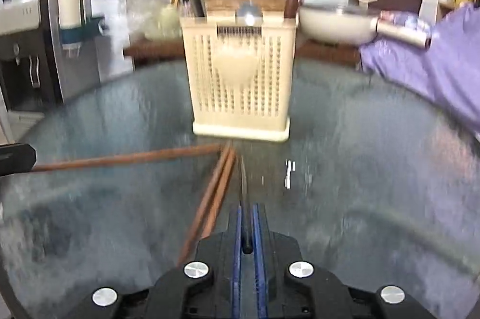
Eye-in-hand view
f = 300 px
> Any idea how wide the cream perforated utensil holder seen at (240, 68) is (millimetres)? Leave out the unit.
133
> Checking: how far is the cream perforated utensil holder seen at (240, 68) from my camera right now (millimetres)? Leave out the unit.
359
